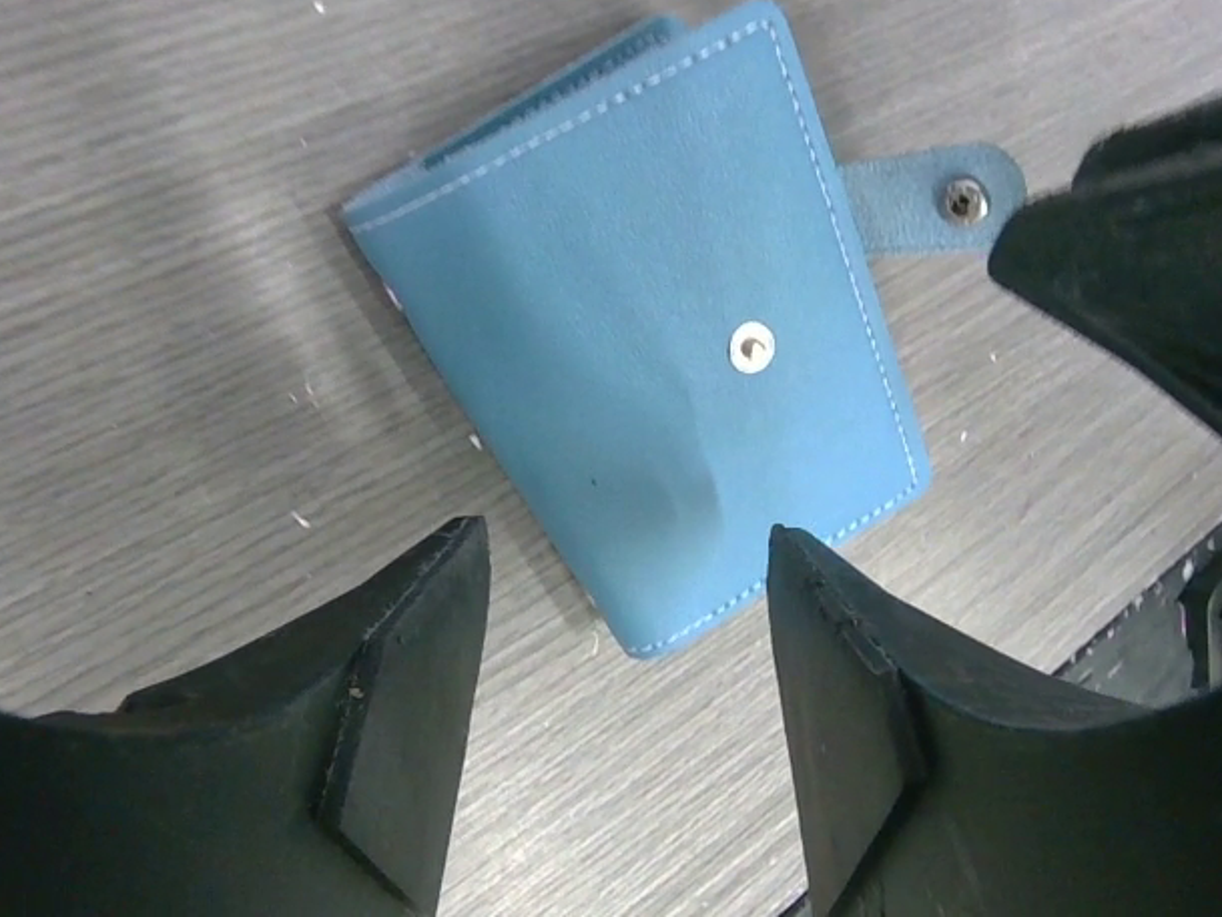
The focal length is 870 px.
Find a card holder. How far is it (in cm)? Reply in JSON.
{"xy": [613, 245], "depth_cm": 14.6}
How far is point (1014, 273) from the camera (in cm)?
13.5
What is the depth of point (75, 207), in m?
0.127
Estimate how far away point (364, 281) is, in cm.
15.1
